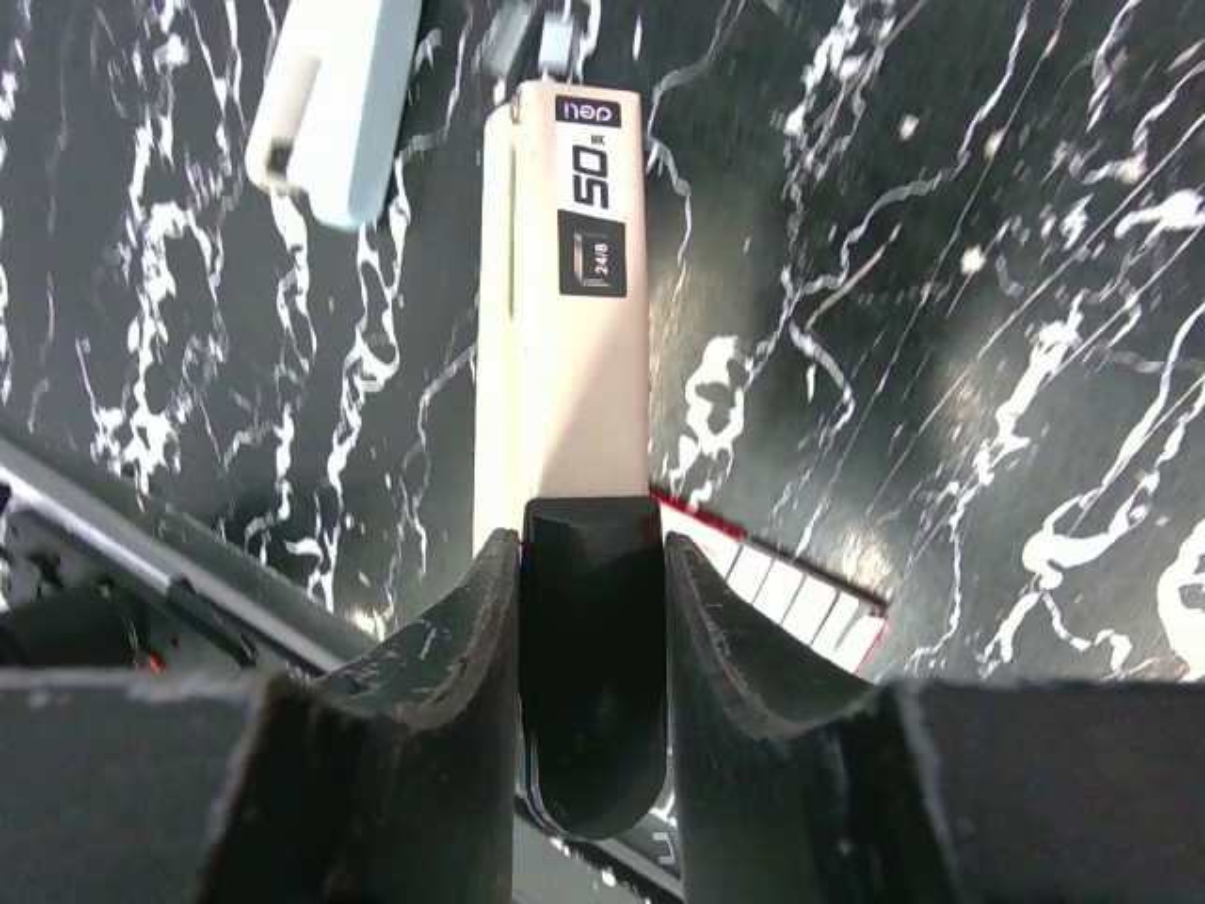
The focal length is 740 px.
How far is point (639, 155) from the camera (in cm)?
14.3
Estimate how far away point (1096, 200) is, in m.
0.225
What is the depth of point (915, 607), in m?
0.268
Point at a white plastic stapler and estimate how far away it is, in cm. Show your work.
Pixel: (324, 132)
Edges: (264, 91), (401, 119)
Size in pixels = sqrt((401 - 264)**2 + (119 - 91)**2) = 140 px
Actual size ~ 5.5 cm
Distance = focal length * actual size / size in pixels = 740 * 5.5 / 140 = 29.1 cm
